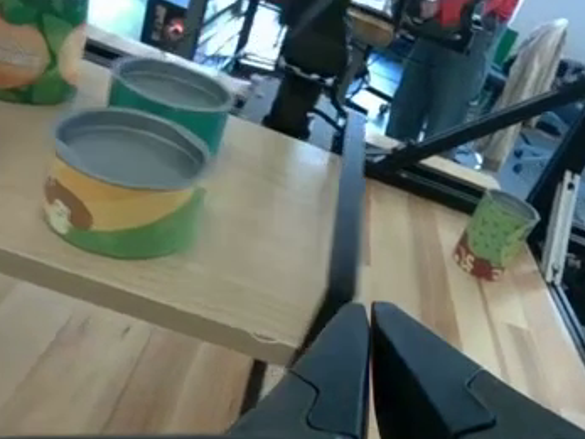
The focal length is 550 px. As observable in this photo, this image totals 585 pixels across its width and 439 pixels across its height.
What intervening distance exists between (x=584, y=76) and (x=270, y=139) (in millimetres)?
495

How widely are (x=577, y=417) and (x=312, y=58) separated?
48.7 centimetres

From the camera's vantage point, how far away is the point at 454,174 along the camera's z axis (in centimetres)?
82.8

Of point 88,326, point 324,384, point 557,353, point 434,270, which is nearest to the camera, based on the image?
point 324,384

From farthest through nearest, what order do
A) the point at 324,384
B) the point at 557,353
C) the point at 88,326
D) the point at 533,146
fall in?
1. the point at 533,146
2. the point at 557,353
3. the point at 88,326
4. the point at 324,384

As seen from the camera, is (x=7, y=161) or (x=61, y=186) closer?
(x=61, y=186)

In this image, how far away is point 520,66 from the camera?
9.341 feet

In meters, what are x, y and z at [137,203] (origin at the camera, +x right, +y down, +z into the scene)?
(-0.057, -0.006, 0.204)

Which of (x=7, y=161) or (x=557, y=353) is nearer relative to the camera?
(x=7, y=161)

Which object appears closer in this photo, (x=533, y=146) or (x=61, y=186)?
(x=61, y=186)

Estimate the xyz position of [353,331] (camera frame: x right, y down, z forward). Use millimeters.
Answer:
(10, 19, 90)

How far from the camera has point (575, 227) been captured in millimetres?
779

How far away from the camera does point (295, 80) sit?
709 mm

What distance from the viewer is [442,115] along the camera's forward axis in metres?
2.23

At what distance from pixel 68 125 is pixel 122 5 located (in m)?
3.68

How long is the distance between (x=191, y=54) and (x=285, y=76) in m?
1.48

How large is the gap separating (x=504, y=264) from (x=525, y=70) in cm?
255.8

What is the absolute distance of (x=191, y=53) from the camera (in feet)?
6.81

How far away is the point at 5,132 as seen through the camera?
261 mm

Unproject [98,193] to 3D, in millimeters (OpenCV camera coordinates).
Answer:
(-70, -9, 200)

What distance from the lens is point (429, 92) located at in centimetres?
219.7

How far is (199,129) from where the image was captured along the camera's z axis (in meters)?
0.28

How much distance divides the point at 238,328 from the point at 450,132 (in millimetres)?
574
